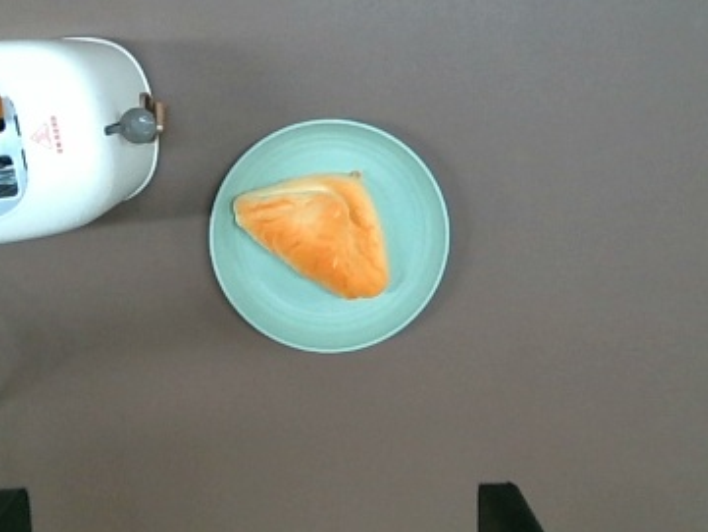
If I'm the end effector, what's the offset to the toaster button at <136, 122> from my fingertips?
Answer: left by 0.106 metres, up by 0.072 metres and forward by 0.356 metres
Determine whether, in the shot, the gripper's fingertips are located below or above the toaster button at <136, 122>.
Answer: below
